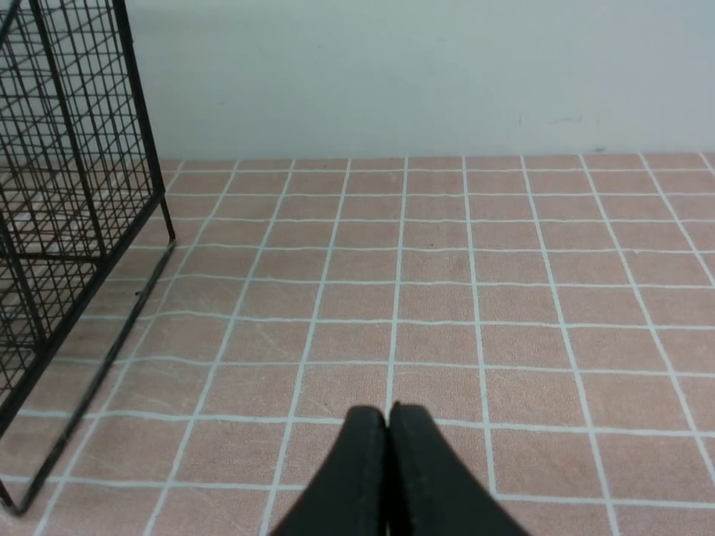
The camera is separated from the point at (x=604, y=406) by 33.9 centimetres.
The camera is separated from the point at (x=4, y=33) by 28.5 centimetres.
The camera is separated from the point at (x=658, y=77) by 53.4 centimetres.
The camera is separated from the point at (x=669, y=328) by 38.5 centimetres.
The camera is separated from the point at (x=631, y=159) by 55.8 centimetres.
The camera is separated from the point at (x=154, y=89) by 57.4 centimetres.
